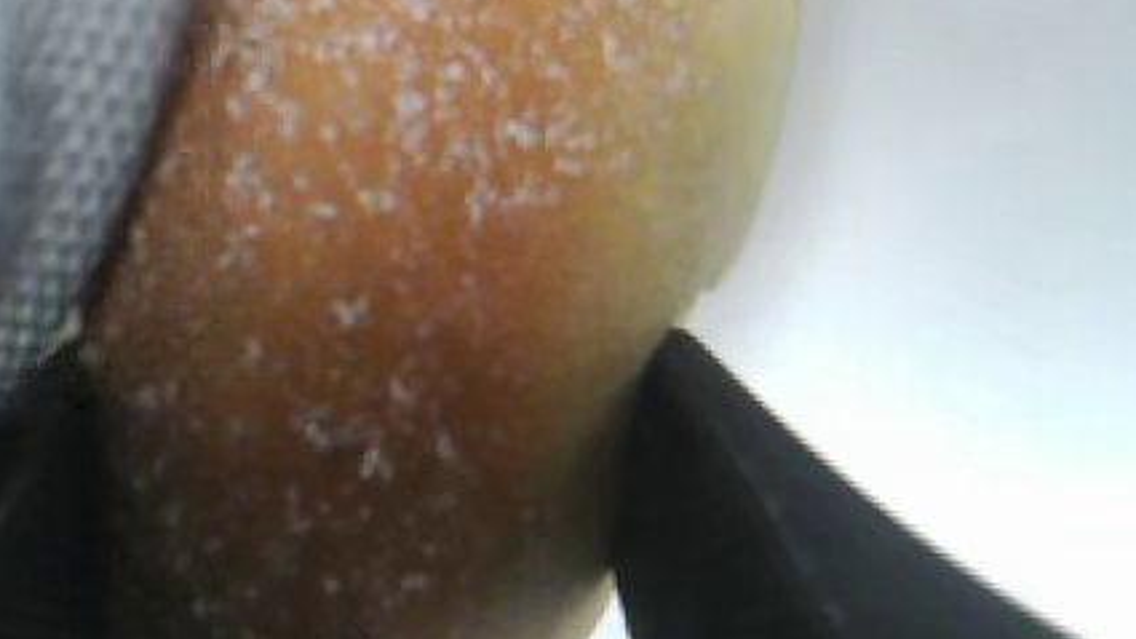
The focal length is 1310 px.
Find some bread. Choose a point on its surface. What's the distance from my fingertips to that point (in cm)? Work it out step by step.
Where the fingertips would meet: pixel (373, 421), depth: about 12.1 cm
Bread: pixel (471, 129), depth: about 9.4 cm
Ahead = object depth - fingertip depth = 9.4 - 12.1 = -2.7 cm
Right of the fingertips: about 0.7 cm
Down from the fingertips: about -2.7 cm
Total distance = sqrt(ahead^2 + right^2 + down^2) = sqrt((-2.7)^2 + 0.7^2 + (-2.7)^2) = 3.9 cm
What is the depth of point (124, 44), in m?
0.10
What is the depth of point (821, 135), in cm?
19.1
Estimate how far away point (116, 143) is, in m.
0.10
